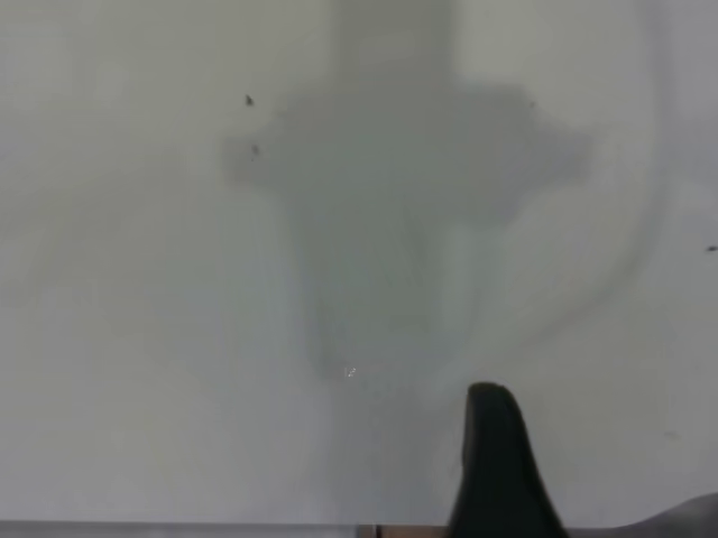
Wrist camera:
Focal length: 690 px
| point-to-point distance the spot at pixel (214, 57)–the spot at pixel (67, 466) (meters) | 0.238 |
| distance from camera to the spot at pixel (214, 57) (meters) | 0.294 |
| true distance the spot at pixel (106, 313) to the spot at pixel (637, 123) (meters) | 0.263 |
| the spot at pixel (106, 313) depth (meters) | 0.344 |
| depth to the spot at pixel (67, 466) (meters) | 0.381 |
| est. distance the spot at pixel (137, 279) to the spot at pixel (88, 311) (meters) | 0.032 |
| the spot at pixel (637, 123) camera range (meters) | 0.294 |
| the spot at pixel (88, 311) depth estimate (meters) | 0.345 |
